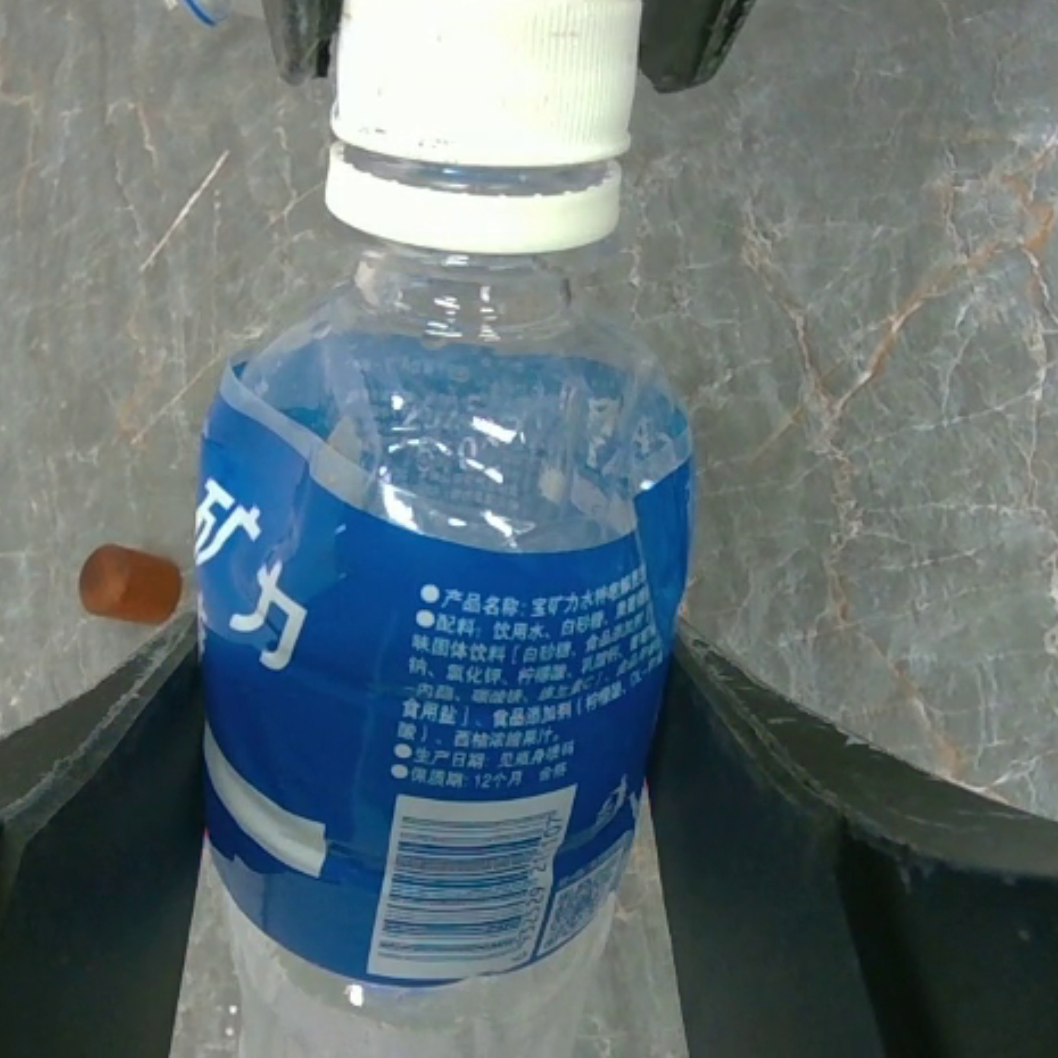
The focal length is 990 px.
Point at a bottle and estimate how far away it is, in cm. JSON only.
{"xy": [449, 490], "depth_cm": 9.7}
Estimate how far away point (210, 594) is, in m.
0.117
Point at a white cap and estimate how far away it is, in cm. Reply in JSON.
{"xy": [483, 62], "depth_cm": 8.6}
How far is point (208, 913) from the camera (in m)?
0.363
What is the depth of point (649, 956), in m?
0.283
